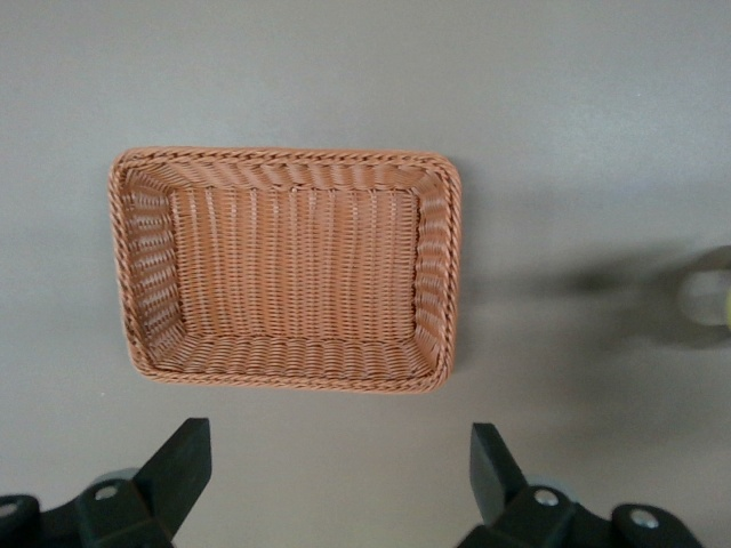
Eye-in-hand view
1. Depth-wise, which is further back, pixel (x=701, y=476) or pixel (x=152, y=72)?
pixel (x=701, y=476)
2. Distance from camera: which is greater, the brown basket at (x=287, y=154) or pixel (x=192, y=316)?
pixel (x=192, y=316)
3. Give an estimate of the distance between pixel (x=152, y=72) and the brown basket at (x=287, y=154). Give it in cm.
18.5 centimeters
